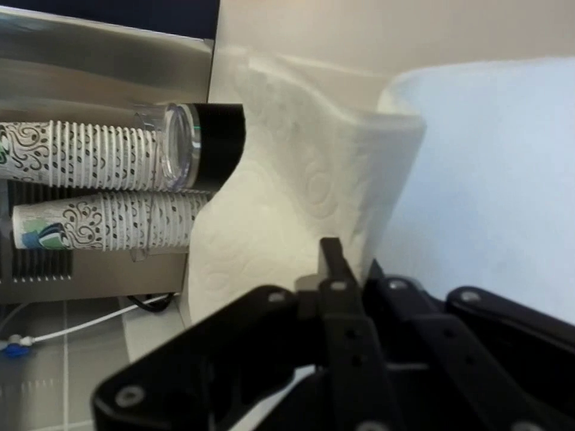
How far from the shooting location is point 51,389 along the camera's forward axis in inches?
25.22

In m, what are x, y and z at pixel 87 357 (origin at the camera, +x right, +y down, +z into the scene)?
(-0.333, 0.235, 0.710)

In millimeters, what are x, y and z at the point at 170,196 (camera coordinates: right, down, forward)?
(-176, -29, 650)

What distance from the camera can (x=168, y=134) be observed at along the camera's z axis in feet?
1.346

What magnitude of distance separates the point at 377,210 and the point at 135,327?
0.733 metres

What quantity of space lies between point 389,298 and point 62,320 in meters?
0.787

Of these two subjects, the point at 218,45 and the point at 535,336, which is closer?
the point at 535,336

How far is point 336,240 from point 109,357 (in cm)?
68.1

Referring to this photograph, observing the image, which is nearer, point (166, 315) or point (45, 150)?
point (45, 150)

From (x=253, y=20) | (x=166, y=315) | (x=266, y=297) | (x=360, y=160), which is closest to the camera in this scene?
(x=266, y=297)

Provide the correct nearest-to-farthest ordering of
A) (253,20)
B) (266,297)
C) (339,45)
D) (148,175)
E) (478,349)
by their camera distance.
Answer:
(478,349)
(266,297)
(339,45)
(253,20)
(148,175)

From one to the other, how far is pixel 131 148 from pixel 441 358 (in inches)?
22.02

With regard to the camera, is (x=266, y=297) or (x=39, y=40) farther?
(x=39, y=40)

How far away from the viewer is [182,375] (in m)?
0.089

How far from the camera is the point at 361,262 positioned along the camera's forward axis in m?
0.147

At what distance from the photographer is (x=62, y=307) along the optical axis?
79.1 cm

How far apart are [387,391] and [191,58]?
63.8 cm

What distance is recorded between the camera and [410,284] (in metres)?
0.132

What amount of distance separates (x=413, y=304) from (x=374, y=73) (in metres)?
0.249

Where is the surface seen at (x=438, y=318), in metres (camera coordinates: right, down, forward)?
(0.036, 0.024, 0.106)

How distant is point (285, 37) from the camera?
45.5cm

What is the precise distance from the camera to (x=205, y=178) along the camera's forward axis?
0.387 meters

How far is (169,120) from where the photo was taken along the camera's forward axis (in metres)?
0.409
